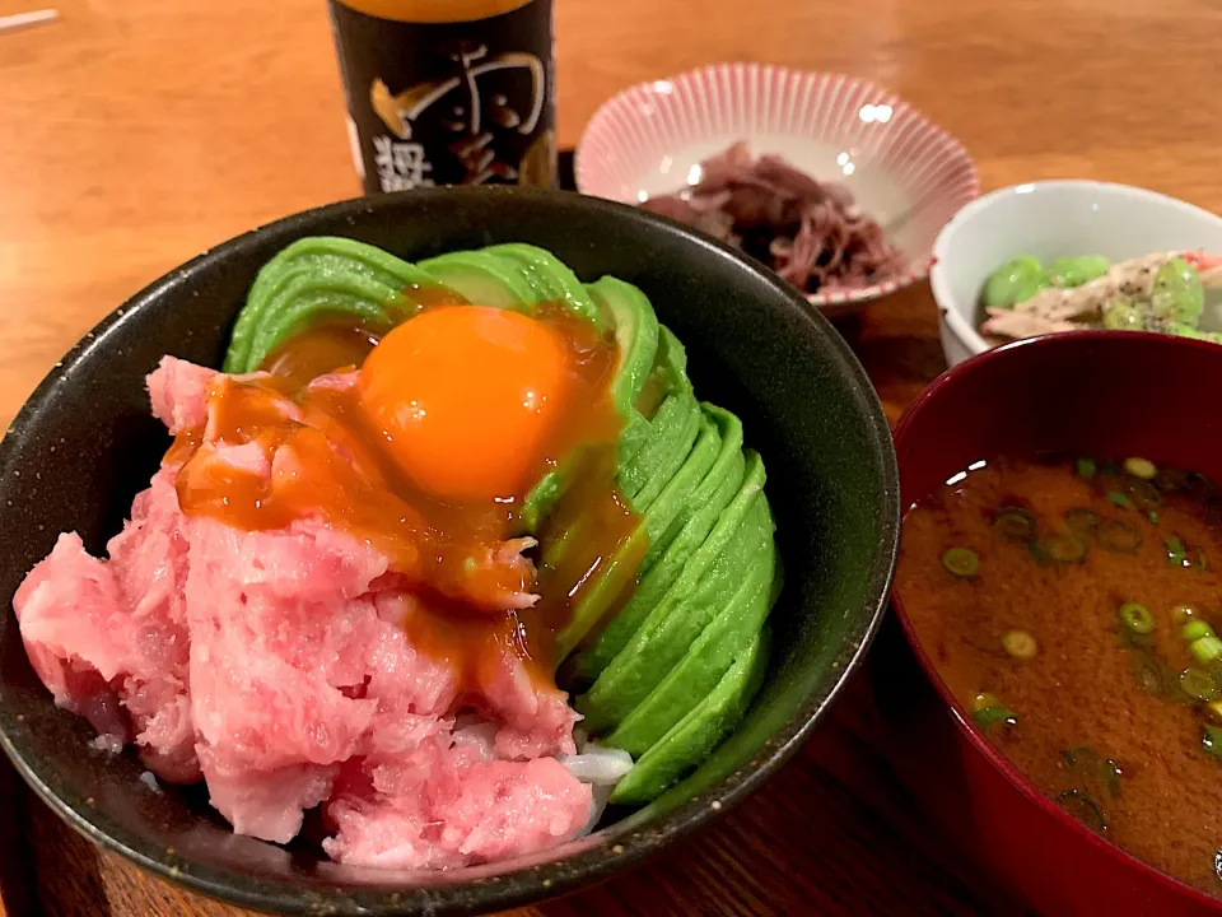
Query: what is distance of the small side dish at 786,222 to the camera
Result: 365 mm
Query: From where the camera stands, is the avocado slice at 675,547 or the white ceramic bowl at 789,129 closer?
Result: the avocado slice
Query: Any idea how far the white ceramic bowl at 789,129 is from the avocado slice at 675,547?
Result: 199 mm
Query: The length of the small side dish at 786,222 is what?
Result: 67 mm
